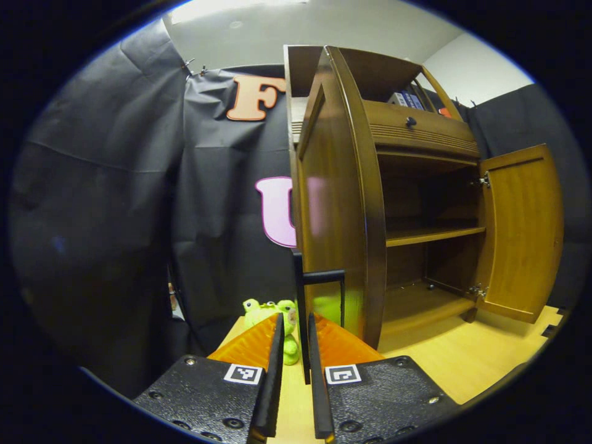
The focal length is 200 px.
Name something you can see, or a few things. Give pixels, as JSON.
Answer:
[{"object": "green frog plush", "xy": [261, 315]}]

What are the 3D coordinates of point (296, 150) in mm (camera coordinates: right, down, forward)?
(0, -164, 373)

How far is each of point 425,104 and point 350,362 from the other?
0.956 meters

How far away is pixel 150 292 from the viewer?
39.2cm

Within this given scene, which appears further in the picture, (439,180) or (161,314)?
(439,180)

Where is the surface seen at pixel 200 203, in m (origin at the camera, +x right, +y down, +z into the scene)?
(-0.321, -0.070, 0.608)

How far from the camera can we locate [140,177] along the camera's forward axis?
376 millimetres

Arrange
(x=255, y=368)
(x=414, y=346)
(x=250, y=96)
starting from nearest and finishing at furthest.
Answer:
(x=255, y=368) → (x=414, y=346) → (x=250, y=96)

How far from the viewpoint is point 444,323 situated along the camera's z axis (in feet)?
1.272

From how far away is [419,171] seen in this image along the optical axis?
0.529 meters

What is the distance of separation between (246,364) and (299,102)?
48.3 centimetres

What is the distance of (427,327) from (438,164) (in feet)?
1.770

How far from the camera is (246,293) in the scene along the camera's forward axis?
72.9 cm

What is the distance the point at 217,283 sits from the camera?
66.2 centimetres

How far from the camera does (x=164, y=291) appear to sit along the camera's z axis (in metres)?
0.467

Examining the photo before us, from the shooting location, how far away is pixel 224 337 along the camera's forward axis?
0.607 metres

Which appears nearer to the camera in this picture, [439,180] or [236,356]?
[236,356]

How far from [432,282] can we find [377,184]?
821mm
